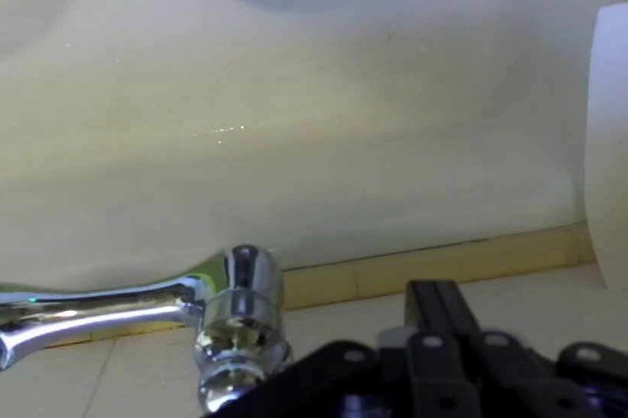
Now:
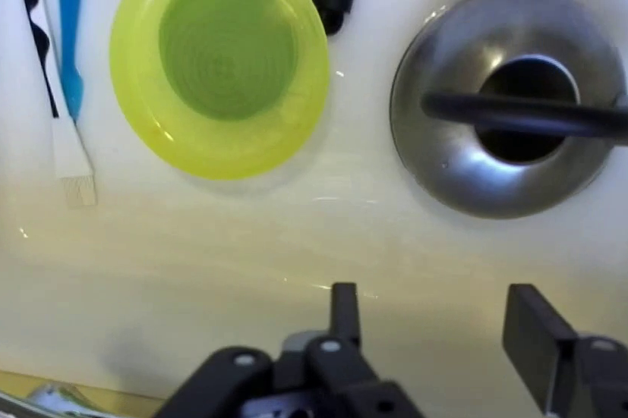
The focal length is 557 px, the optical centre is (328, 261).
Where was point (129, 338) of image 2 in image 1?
out of view
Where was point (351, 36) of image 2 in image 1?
out of view
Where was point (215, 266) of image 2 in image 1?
[21, 154]
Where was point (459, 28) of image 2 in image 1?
out of view
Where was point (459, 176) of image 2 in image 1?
out of view
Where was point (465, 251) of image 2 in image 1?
[304, 40]
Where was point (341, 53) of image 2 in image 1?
out of view
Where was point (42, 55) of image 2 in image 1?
out of view
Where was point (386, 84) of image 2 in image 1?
out of view
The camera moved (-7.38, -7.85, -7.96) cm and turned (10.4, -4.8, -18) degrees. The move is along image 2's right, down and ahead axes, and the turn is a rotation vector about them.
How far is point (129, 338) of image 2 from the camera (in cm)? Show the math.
Same point in image 1: out of view, so can't triangulate
Depth ≈ 49.5 cm
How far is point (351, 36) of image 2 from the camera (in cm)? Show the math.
Same point in image 1: out of view, so can't triangulate
Depth ≈ 51.1 cm
